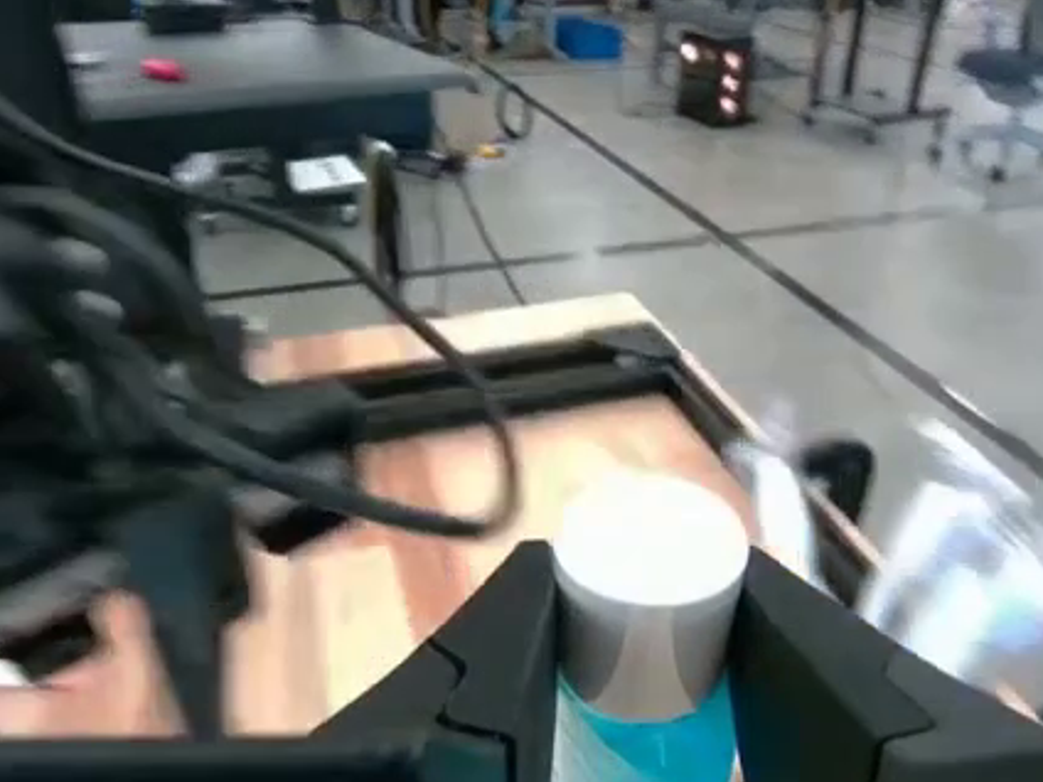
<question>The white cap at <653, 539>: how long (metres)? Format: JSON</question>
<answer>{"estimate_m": 0.029}</answer>
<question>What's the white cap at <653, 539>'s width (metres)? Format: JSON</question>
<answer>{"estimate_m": 0.020}</answer>
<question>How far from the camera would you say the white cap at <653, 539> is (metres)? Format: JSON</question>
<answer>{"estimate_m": 0.092}</answer>
